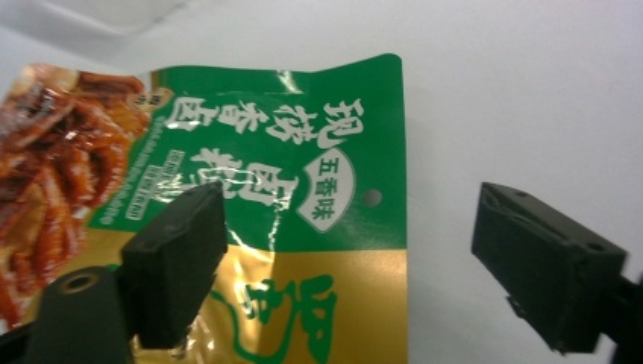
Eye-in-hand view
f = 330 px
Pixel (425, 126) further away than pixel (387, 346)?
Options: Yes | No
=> Yes
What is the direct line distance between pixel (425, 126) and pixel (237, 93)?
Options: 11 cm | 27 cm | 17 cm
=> 11 cm
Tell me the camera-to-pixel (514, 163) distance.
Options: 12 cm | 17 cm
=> 17 cm
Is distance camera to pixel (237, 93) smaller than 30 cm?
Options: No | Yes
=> Yes
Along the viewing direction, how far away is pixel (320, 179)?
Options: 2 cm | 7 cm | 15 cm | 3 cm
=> 15 cm
